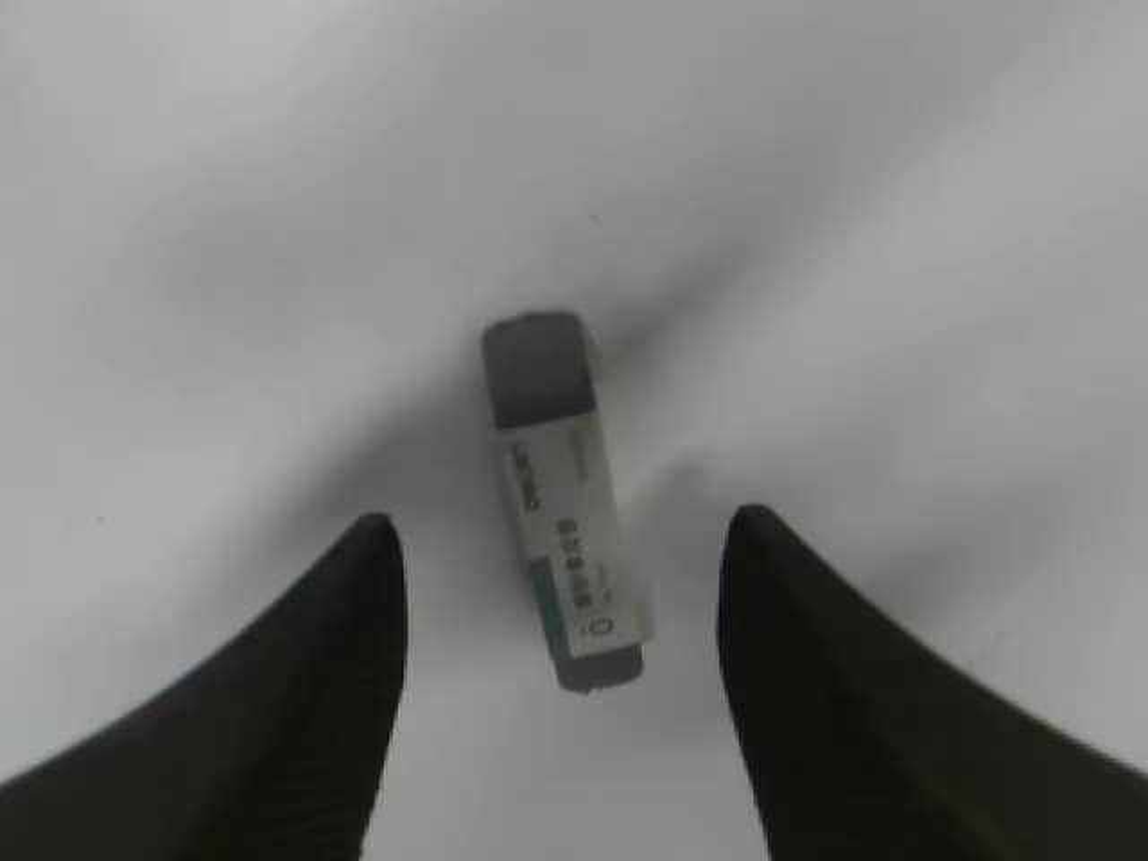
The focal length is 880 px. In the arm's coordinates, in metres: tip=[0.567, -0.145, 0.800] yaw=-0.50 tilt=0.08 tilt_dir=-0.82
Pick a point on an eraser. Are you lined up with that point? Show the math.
Eraser: pixel (551, 447)
Where the gripper would land: (560, 524)
Gap right in the picture: about -0.001 m
Gap up in the picture: about 0.013 m
Picture right, in the arm's axes = (cos(yaw), sin(yaw)) = (cos(-0.50), sin(-0.50)) = (0.878, -0.479)
Picture up, in the arm's axes = (-sin(yaw), cos(yaw)) = (0.479, 0.878)
Move = gap right * picture right + gap up * picture up = -0.001 * (0.878, -0.479) + 0.013 * (0.479, 0.878) = (0.005, 0.012) m
New position = tip + move = (0.567, -0.145) + (0.005, 0.012) = (0.572, -0.133) m
Length of the move = sqrt(0.005^2 + 0.012^2) = 0.013 m
Lined up (within 0.02 m)? 0.013 < 0.02, so yes
